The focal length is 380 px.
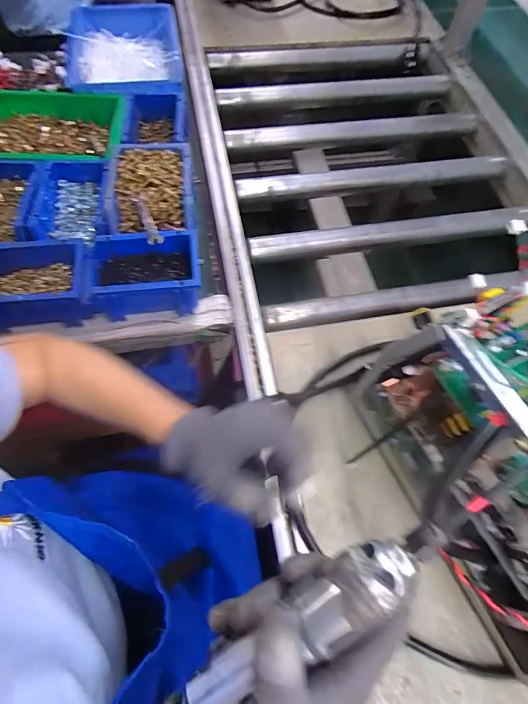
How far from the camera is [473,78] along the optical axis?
0.94 metres

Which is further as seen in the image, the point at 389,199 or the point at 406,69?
the point at 389,199

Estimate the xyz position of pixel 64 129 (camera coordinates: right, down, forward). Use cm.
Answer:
(-36.7, -41.2, 69.4)

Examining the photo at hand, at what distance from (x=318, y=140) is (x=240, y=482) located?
0.81 metres

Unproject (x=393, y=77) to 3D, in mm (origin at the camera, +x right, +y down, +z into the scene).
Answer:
(326, -690, 944)

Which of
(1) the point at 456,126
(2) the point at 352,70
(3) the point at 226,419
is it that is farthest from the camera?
(2) the point at 352,70

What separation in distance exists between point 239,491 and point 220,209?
53.8 cm

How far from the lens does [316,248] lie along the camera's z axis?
692mm

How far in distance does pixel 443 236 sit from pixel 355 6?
82.4 cm

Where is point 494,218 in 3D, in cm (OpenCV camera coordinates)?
(44.6, -25.9, 72.6)

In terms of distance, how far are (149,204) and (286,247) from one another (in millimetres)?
246

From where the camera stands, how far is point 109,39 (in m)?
0.79

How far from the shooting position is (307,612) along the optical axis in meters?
0.22

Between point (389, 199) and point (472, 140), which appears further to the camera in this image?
point (389, 199)

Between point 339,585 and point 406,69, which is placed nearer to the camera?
point 339,585

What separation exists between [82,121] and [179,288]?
472 mm

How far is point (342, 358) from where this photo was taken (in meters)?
0.55

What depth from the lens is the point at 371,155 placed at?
929mm

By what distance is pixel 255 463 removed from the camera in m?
0.27

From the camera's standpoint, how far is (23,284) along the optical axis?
0.53 metres

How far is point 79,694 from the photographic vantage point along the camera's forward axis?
8.97 inches

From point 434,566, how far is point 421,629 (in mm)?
68

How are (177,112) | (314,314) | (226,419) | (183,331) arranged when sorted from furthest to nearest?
(177,112) > (314,314) > (183,331) > (226,419)
